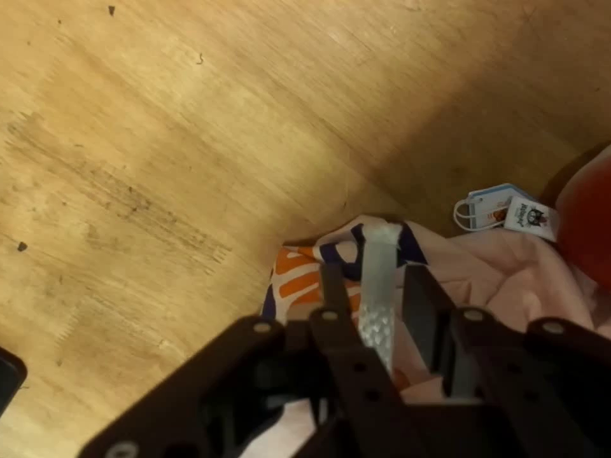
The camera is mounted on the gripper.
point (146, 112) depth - 0.252 m
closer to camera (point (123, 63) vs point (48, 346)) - point (123, 63)
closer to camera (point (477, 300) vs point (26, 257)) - point (477, 300)
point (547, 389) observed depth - 0.092 m
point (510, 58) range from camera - 0.244 m
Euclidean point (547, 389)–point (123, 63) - 0.241 m
